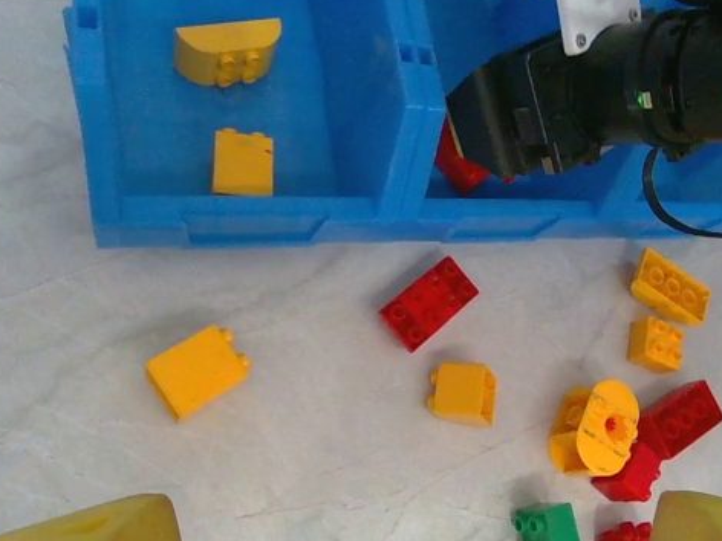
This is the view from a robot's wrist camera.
If the yellow-orange lego at [464, 399] should be pushed away from the yellow lego at [198, 369], do the fingers go on its right or left side in the camera image? Return JSON.
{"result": "left"}
Which side of centre, left or right, is the only one the yellow lego at [198, 369] is absent from? Return JSON.
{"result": "right"}
